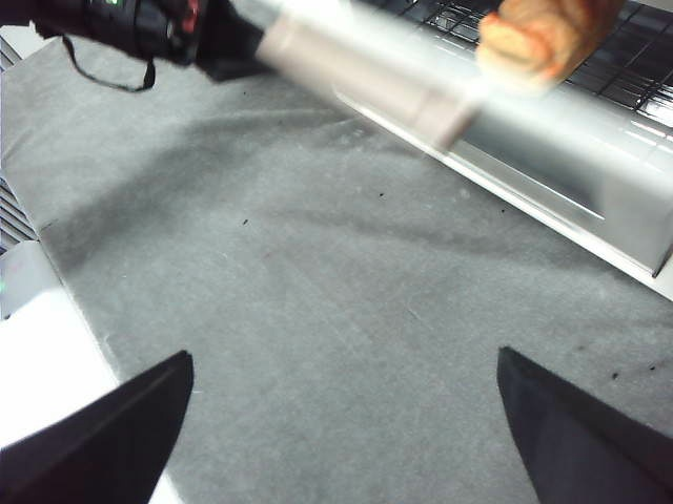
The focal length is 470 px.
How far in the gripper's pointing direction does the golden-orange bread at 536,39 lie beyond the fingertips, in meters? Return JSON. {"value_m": 0.187}
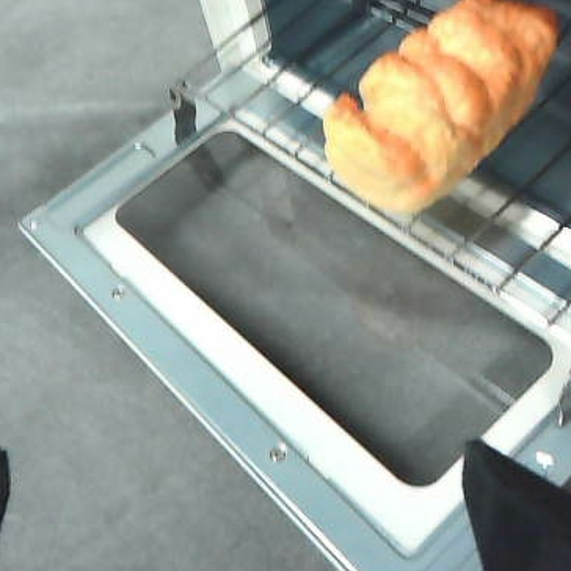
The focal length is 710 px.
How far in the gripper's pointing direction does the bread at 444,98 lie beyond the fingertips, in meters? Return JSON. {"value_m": 0.179}
